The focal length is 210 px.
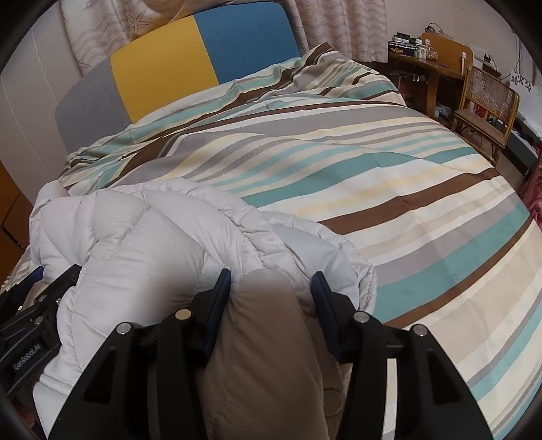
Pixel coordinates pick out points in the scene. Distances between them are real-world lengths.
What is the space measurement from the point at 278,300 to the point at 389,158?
0.570 feet

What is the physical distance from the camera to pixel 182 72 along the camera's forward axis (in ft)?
1.922

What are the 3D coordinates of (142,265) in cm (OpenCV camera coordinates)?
(-7.2, 2.2, 10.1)

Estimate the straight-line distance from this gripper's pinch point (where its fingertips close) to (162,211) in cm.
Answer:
9.0

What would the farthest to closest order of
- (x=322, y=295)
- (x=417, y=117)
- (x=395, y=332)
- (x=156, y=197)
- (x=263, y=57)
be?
1. (x=263, y=57)
2. (x=417, y=117)
3. (x=156, y=197)
4. (x=322, y=295)
5. (x=395, y=332)

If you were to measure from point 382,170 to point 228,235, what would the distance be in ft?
0.485

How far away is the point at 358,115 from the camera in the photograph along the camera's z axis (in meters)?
0.252

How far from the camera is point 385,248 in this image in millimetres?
135

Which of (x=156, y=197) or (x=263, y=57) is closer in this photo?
(x=156, y=197)

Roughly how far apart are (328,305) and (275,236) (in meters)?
0.058

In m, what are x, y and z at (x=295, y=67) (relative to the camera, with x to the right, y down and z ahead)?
(0.088, -0.556, 0.570)

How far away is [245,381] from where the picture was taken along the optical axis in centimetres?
6.6

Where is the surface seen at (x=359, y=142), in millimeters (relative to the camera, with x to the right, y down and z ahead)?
(105, -98, 215)

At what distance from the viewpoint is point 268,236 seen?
13.1 cm

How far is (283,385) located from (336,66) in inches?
30.38

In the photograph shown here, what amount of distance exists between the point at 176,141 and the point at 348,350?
0.307 metres

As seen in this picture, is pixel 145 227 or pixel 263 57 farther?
pixel 263 57

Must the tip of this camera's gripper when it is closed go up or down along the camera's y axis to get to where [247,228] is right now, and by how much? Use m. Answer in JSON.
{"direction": "up", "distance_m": 0.035}

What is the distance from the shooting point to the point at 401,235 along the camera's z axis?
137mm

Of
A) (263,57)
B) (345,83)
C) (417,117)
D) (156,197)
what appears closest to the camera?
(156,197)

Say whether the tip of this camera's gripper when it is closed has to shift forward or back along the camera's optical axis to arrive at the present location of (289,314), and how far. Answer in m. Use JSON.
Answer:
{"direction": "back", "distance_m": 0.035}

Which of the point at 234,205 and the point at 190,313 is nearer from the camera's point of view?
the point at 190,313

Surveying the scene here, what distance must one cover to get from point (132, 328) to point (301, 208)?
15.0cm

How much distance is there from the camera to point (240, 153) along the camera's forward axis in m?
0.215

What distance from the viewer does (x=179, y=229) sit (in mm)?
125

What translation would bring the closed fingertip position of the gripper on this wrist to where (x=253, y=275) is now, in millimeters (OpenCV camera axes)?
(-10, -9, -14)

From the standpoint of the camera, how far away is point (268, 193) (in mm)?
193
